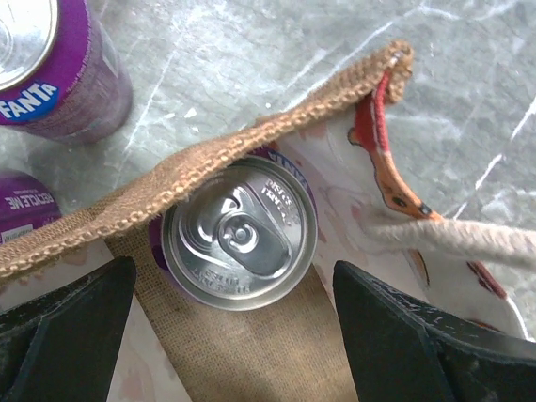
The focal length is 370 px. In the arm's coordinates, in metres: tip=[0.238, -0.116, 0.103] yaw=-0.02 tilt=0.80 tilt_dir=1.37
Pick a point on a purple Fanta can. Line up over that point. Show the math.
Purple Fanta can: at (32, 66)
Where the gripper would land: (240, 270)
Offset right in the image ≈ -0.069 m
Offset up in the image ≈ 0.071 m
Image right, in the arm's axes = (cos(yaw), sin(yaw)) = (cos(-0.02), sin(-0.02)) = (1.000, -0.020)
Image up, in the arm's axes = (-sin(yaw), cos(yaw)) = (0.020, 1.000)
Move = offset right × image right + offset up × image up = -0.069 × (1.000, -0.020) + 0.071 × (0.020, 1.000) = (-0.068, 0.072) m
New position = tip + move = (0.238, -0.116) + (-0.068, 0.072) = (0.170, -0.044) m
Length of the move = √((-0.068)² + 0.072²) = 0.099 m
Lined up already (within 0.02 m)? 0.099 ≥ 0.02, so no
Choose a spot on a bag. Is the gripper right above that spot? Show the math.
Bag: at (263, 372)
Where the gripper would land: (240, 270)
Offset right in the image ≈ 0.033 m
Offset up in the image ≈ -0.091 m
Image right, in the arm's axes = (cos(yaw), sin(yaw)) = (cos(-0.02), sin(-0.02)) = (1.000, -0.020)
Image up, in the arm's axes = (-sin(yaw), cos(yaw)) = (0.020, 1.000)
Move = offset right × image right + offset up × image up = 0.033 × (1.000, -0.020) + (-0.091) × (0.020, 1.000) = (0.031, -0.092) m
New position = tip + move = (0.238, -0.116) + (0.031, -0.092) = (0.269, -0.208) m
Length of the move = √(0.031² + (-0.092)²) = 0.097 m
Lined up (within 0.02 m)? 0.097 ≥ 0.02, so no
